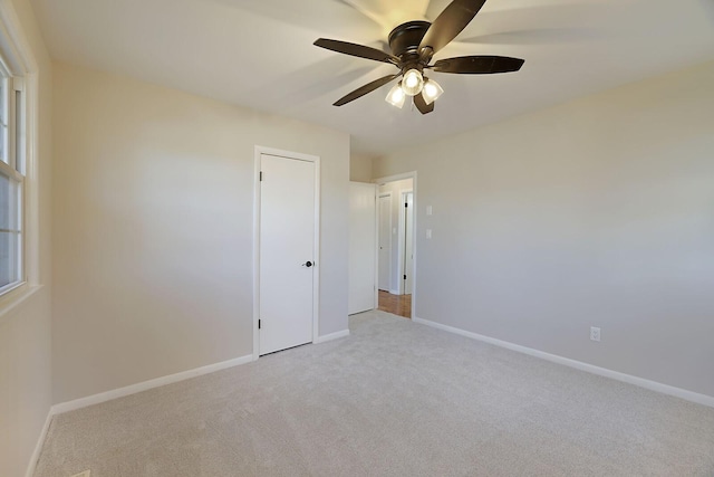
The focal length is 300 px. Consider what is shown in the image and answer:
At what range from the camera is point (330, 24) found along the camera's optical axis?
5.68 feet

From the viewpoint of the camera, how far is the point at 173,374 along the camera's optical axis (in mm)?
2490

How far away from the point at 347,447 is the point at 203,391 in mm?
1287

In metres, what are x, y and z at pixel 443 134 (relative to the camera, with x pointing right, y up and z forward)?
(1.06, 1.27, 3.70)

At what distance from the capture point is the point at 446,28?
53.5 inches

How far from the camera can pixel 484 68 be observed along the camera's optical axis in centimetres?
162

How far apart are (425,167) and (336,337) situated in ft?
8.12

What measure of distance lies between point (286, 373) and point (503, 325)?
2.31 meters

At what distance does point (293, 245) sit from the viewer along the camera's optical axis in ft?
10.4

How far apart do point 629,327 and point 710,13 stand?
7.05 ft

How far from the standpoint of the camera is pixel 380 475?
1537 mm

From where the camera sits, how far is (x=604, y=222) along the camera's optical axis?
103 inches

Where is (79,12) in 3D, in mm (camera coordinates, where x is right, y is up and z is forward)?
(-1494, 1215, 1626)

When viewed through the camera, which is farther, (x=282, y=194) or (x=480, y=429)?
(x=282, y=194)

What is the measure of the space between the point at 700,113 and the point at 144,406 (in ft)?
14.8

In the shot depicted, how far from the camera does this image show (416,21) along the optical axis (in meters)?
1.58

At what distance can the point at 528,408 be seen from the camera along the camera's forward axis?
212 centimetres

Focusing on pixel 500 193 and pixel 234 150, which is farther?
pixel 500 193

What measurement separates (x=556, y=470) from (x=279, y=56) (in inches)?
115

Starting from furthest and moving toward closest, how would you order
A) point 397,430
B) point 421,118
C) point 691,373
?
1. point 421,118
2. point 691,373
3. point 397,430

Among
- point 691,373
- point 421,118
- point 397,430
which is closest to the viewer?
point 397,430

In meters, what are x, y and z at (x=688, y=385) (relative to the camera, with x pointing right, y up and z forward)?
(2.45, -1.09, 2.23)
